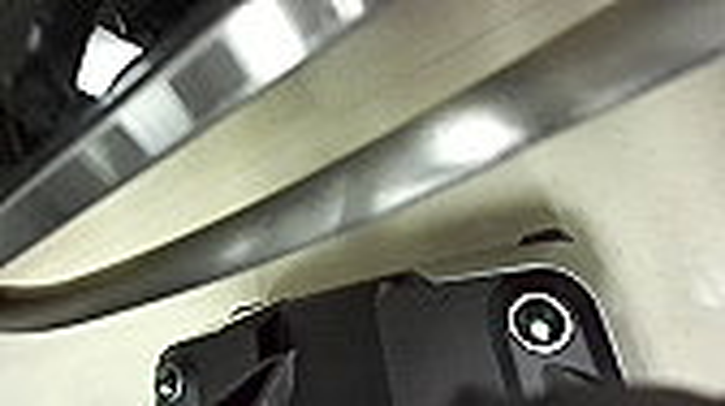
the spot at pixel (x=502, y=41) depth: 676 millimeters.
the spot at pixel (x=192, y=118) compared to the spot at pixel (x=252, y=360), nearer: The spot at pixel (x=192, y=118).
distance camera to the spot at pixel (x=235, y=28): 144 millimeters.
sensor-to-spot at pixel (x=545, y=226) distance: 627 millimeters.
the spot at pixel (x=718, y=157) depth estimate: 537 millimeters.
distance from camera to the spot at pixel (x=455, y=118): 198 millimeters.
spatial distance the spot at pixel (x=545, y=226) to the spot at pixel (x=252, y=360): 491 millimeters.
